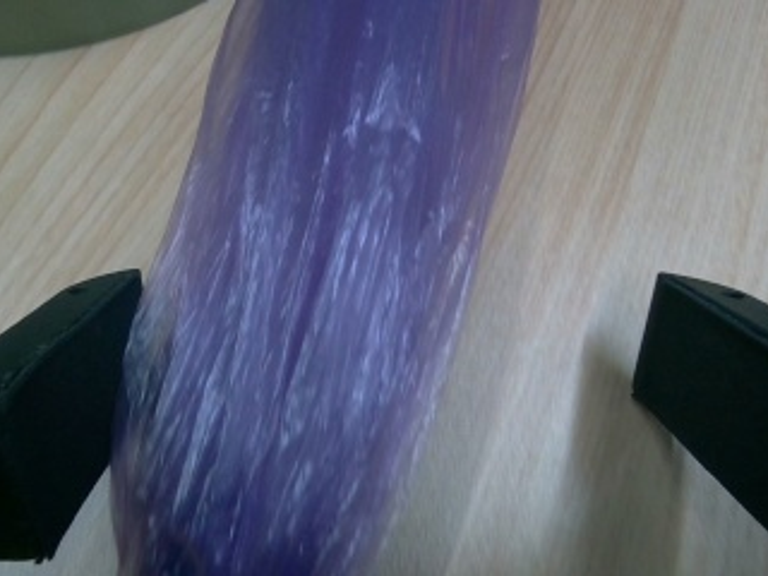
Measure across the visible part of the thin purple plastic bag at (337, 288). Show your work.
True size ≈ 5.6 cm
Endpoints: (163, 239), (456, 322)
Apparent size = √((456 - 163)² + (322 - 239)²) = 305 px
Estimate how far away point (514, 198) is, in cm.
11.5
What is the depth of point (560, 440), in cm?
9.4
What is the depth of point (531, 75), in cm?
12.9
